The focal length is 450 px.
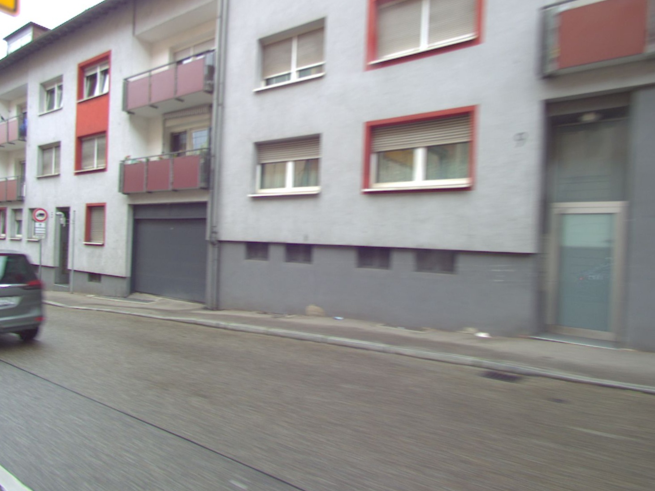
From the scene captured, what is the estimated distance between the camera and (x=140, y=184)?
46.9 feet

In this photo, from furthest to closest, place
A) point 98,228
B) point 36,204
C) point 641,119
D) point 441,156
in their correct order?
point 36,204 → point 98,228 → point 441,156 → point 641,119

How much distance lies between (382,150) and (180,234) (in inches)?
289

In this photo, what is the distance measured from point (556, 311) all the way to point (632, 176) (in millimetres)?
2586

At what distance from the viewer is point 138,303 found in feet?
47.2

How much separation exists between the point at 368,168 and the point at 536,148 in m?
3.34

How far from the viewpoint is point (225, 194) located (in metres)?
12.5

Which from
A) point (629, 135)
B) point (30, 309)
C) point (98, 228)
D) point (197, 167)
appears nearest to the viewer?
point (30, 309)

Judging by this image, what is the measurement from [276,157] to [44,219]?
12.8 metres

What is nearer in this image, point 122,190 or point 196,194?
point 196,194

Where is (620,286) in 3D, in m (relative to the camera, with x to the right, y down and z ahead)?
(4.98, 0.69, 8.05)

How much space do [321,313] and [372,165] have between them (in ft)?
11.6

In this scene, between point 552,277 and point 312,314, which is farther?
point 312,314

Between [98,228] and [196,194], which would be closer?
[196,194]

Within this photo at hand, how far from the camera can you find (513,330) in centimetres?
825

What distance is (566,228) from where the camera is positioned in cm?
854

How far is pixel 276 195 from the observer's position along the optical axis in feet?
38.2

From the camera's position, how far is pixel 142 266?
15.1m

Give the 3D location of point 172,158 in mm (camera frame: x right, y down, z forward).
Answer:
(-5484, -2994, 15488)

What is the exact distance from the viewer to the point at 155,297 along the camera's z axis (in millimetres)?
14746

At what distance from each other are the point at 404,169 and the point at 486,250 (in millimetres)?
2640

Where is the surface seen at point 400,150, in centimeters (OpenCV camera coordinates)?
(160, -205, 1009)

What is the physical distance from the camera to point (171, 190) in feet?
44.2
